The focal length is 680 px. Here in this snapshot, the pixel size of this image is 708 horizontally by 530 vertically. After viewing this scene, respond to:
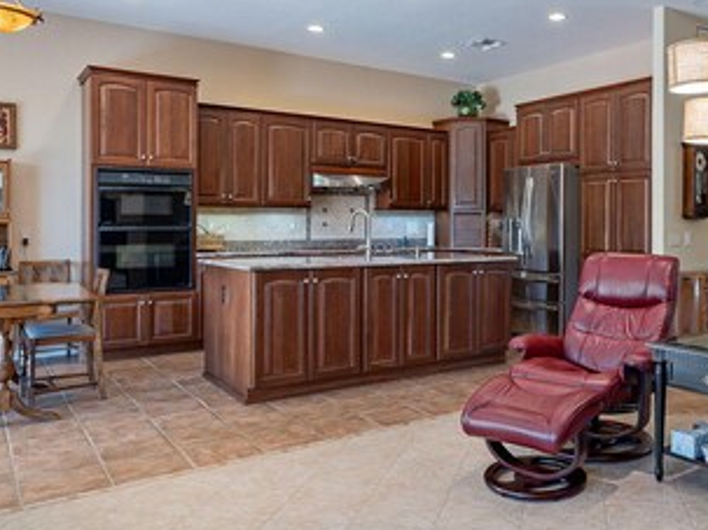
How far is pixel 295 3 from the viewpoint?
5.80m

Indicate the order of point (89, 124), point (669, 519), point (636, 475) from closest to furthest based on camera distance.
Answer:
point (669, 519), point (636, 475), point (89, 124)

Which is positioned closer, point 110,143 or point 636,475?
point 636,475

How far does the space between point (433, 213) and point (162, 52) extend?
3.49m

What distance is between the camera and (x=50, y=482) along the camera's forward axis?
361 cm

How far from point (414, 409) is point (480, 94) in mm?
4883

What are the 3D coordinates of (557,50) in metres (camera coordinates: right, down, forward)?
(2.17, -2.30, 6.79)

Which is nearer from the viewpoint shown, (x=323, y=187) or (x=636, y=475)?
(x=636, y=475)

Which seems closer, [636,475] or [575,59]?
[636,475]

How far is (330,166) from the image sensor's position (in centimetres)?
763

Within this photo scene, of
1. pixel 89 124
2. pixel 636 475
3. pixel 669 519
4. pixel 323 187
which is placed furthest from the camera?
pixel 323 187

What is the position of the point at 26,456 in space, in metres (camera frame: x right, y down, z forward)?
(-1.59, 0.96, 4.01)

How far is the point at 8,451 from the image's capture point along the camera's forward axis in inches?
162

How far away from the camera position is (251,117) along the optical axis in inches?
284

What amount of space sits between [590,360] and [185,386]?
3.08m

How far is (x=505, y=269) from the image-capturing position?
18.3 ft

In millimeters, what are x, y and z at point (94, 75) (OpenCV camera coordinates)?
(-2113, -1641, 6333)

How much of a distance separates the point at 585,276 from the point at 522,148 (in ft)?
12.3

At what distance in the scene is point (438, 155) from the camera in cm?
822

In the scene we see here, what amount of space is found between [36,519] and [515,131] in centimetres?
589

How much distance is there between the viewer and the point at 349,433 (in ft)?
13.3

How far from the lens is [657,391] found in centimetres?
297

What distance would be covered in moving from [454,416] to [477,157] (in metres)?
4.36
